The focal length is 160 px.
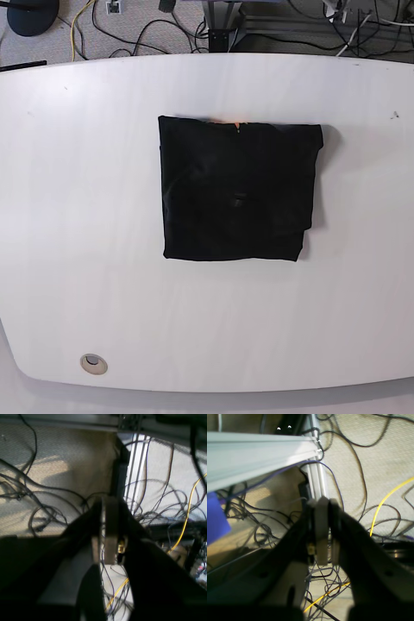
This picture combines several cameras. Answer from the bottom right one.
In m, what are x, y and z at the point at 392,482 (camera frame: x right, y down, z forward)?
(0.301, -0.128, 0.551)

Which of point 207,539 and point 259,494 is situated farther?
point 259,494

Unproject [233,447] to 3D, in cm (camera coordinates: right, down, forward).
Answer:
(-9.5, -8.8, 20.7)

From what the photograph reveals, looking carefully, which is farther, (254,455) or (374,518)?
(374,518)

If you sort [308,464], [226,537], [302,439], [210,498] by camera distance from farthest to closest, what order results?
[226,537]
[308,464]
[302,439]
[210,498]

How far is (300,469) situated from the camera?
594 millimetres

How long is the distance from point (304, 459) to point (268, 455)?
156mm

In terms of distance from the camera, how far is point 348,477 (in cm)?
58.7

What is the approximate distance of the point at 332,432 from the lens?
20.91 inches

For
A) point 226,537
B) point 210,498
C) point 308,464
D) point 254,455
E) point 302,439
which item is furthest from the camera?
point 226,537

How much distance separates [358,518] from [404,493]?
203 millimetres

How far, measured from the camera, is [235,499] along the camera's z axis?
79.1 cm

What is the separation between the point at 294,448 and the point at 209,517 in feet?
0.833

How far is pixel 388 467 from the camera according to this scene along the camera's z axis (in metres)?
0.531

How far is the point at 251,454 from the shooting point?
0.235 meters

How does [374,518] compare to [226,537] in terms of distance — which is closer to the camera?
[374,518]

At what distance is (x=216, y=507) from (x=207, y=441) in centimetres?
7.2

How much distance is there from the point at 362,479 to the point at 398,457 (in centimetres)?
14.0

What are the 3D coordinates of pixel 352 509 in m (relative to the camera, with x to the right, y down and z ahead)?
(0.178, -0.034, 0.642)

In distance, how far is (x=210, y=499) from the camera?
16.2 cm

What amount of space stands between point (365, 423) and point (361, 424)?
0.045 feet

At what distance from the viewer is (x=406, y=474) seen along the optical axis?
1.723 feet

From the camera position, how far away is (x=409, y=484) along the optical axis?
53.6cm
